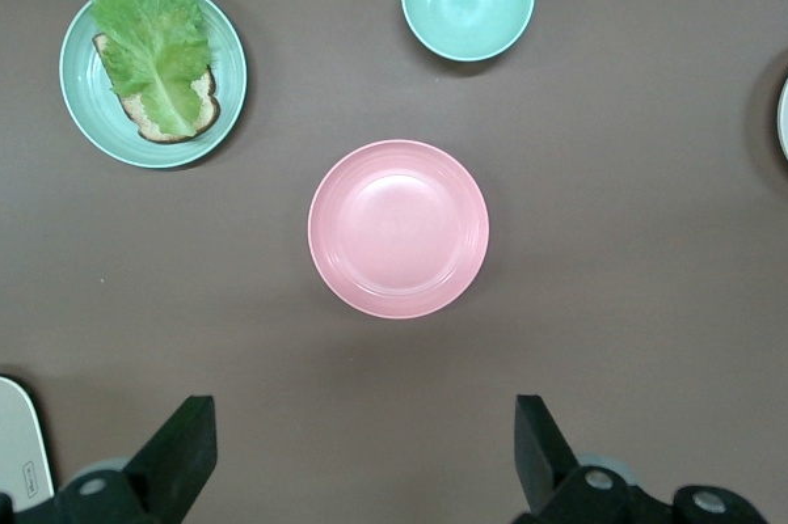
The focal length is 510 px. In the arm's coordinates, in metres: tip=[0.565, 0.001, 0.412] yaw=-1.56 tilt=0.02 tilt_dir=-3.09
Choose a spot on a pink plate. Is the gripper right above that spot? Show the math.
Pink plate: pixel (399, 215)
Where the gripper would land: (389, 229)
Error right in the picture ≈ 0.011 m
Error up in the picture ≈ 0.016 m
Picture right, in the arm's axes = (cos(yaw), sin(yaw)) = (cos(-1.56), sin(-1.56)) = (0.011, -1.000)
Picture up, in the arm's axes = (-sin(yaw), cos(yaw)) = (1.000, 0.011)
Move = error right × picture right + error up × picture up = 0.011 × (0.011, -1.000) + 0.016 × (1.000, 0.011) = (0.016, -0.011) m
Goal = tip + move = (0.565, 0.001) + (0.016, -0.011) = (0.581, -0.010) m
Length of the move = √(0.016² + (-0.011)²) = 0.019 m
Lined up (within 0.02 m)? 0.019 < 0.02, so yes
